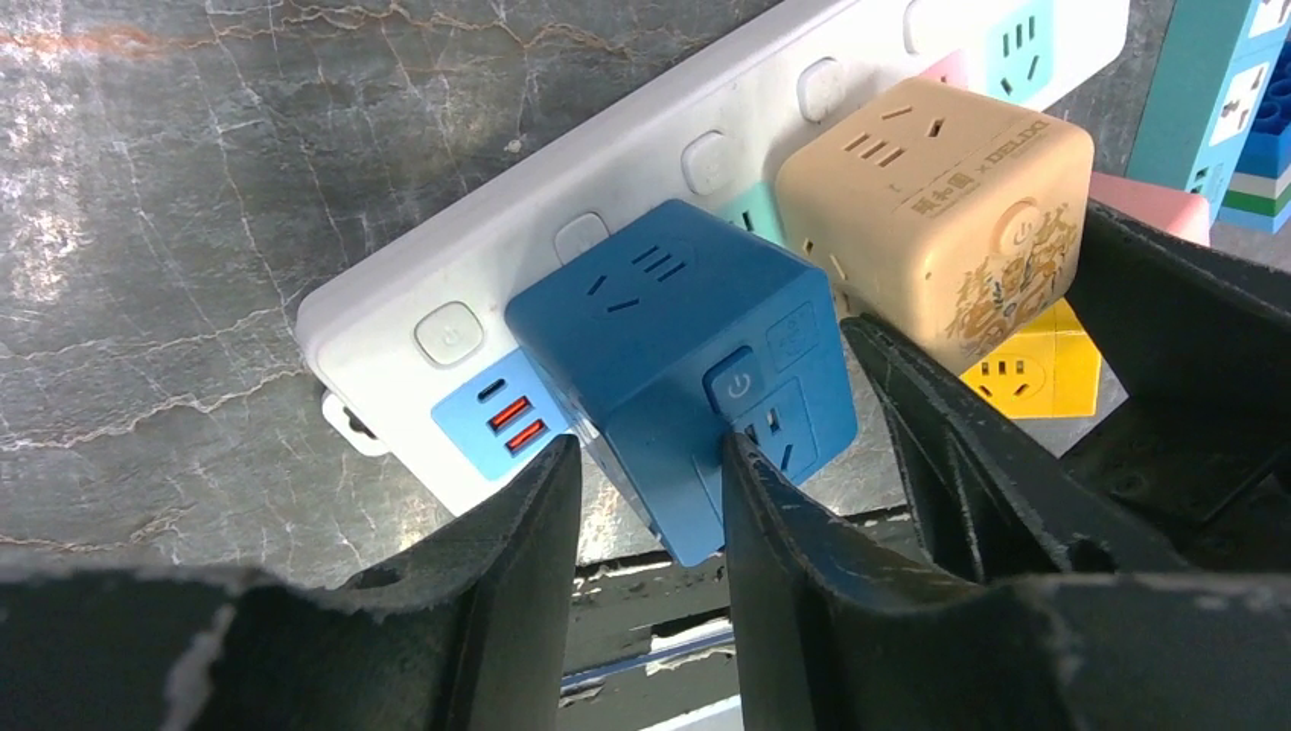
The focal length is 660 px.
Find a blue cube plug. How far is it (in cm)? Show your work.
Location: (675, 331)
Endpoints: (595, 437), (828, 283)
Apparent size = √((828 − 595)² + (437 − 283)²) = 279 px
Actual size ≈ 5.9 cm
Distance = focal length × actual size ÷ apparent size = 660 × 5.9 ÷ 279 = 14.0 cm
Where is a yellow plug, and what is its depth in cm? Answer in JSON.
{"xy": [933, 194], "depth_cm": 15.0}
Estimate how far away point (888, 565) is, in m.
0.08
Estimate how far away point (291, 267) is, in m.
0.17
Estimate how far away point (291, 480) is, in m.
0.19
